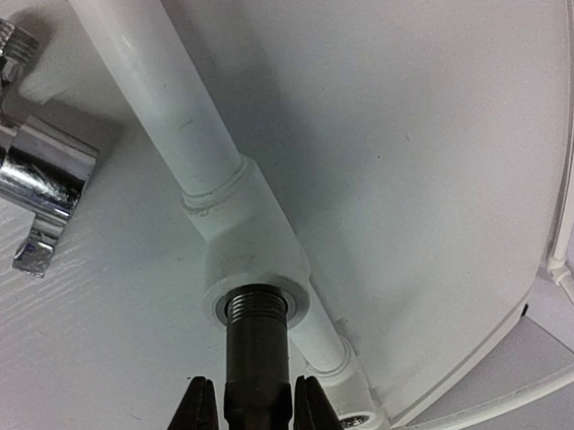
Operator: Compared with the chrome faucet at <37, 168>, is the spot at pixel <545, 276> closer to the camera?
Robot: no
Operator: Compared with the spot at pixel <353, 306>, is the spot at pixel <92, 297> closer to the camera?
Robot: yes
Operator: Compared with the spot at pixel <270, 426>, is the spot at pixel <109, 196> closer to the camera?
Robot: no
Operator: Compared with the spot at pixel <382, 261>, is the spot at pixel <157, 308> closer to the camera?
Robot: yes
Operator: Please determine how far apart the spot at pixel <382, 261> and the chrome faucet at <37, 168> are. Answer in centimeters. Number only.
Robot: 20.8
Operator: I'm wondering how far the spot at pixel <157, 308> is from the spot at pixel <109, 196>. Answer in centimeters. Number only.
Robot: 6.4
